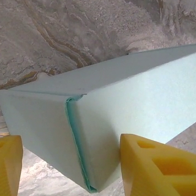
Query: Could you tell me how far to the left or right the paper box seen at x=52, y=127 is from the fingers in millimetres?
Result: 8mm left
Query: What is the remaining forward travel for the fingers to reach the paper box seen at x=52, y=127 in millimetres?
Result: ~10mm
